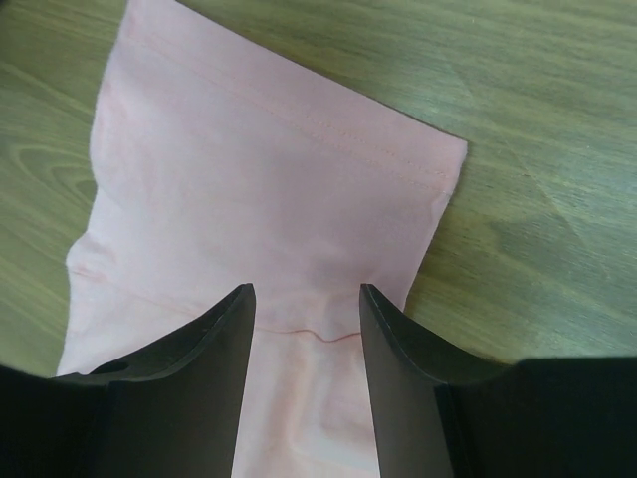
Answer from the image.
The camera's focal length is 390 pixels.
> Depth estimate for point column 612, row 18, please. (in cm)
That's 12.8 cm.
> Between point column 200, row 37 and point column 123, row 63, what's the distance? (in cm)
5.4 cm or so.
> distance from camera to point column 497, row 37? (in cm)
It's roughly 14.2 cm from the lens.
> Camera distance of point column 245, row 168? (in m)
0.197 m from the camera.
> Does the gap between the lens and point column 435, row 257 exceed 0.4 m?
No.
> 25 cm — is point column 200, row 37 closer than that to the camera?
Yes.
